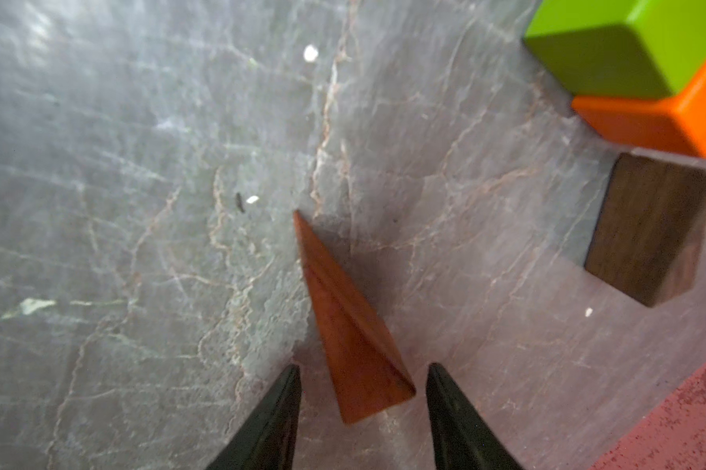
Figure out the three-component gripper-frame offset to the green block.
(A) left by 5.9 cm, down by 9.6 cm, forward by 1.0 cm
(B) right by 5.9 cm, up by 9.6 cm, forward by 1.0 cm
(C) left by 5.9 cm, up by 9.6 cm, forward by 1.0 cm
(D) right by 5.9 cm, down by 9.6 cm, forward by 1.0 cm
(B) right by 5.9 cm, up by 9.6 cm, forward by 1.0 cm
